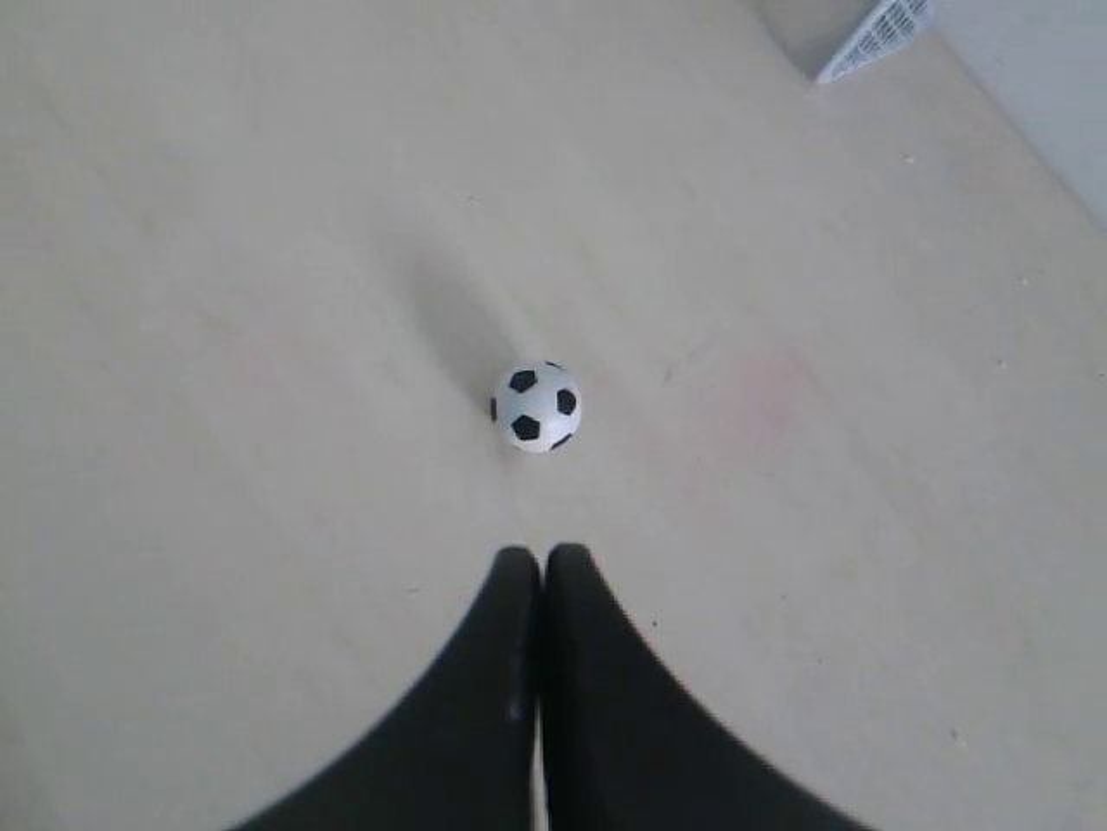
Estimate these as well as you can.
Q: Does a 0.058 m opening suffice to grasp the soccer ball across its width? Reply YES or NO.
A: YES
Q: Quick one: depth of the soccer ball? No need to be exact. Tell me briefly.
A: Estimated at 0.31 m.
